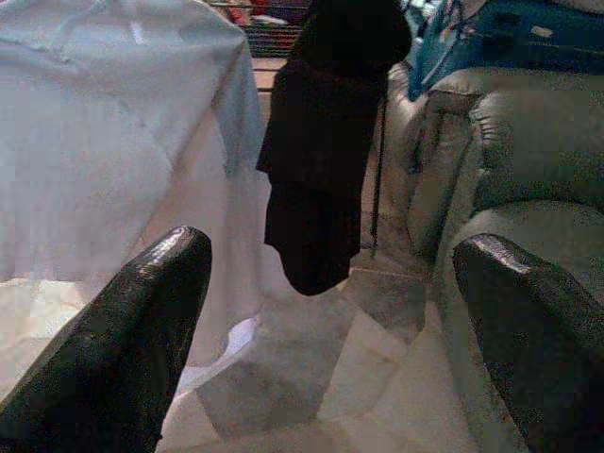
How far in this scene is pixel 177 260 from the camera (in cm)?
8.0

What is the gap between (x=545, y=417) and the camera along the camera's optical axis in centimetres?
6.9

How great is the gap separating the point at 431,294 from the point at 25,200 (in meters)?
0.881

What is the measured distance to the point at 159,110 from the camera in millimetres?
462

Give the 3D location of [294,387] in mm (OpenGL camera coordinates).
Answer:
(-19, -355, -819)

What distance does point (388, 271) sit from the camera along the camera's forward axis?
1.080 meters

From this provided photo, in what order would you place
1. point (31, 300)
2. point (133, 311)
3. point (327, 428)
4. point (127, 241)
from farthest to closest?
1. point (31, 300)
2. point (327, 428)
3. point (127, 241)
4. point (133, 311)

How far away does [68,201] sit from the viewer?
1.335 feet

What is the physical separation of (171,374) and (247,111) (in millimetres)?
556

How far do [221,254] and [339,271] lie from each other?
203 millimetres

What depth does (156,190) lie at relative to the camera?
1.577 feet

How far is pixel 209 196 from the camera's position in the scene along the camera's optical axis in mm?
582

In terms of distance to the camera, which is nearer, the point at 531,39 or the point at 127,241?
the point at 127,241

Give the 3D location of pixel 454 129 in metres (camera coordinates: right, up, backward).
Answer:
(0.330, 0.203, -0.831)

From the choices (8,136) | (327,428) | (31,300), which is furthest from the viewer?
(31,300)

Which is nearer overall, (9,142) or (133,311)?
(133,311)

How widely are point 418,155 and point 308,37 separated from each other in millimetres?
631

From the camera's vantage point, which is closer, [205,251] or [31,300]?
[205,251]

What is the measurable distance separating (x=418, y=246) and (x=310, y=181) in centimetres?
59.4

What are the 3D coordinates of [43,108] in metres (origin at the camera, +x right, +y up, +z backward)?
(-0.251, 0.111, -0.365)

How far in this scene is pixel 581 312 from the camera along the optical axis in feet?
0.212

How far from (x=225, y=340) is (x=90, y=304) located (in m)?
0.761

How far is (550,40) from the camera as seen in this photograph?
0.861 m
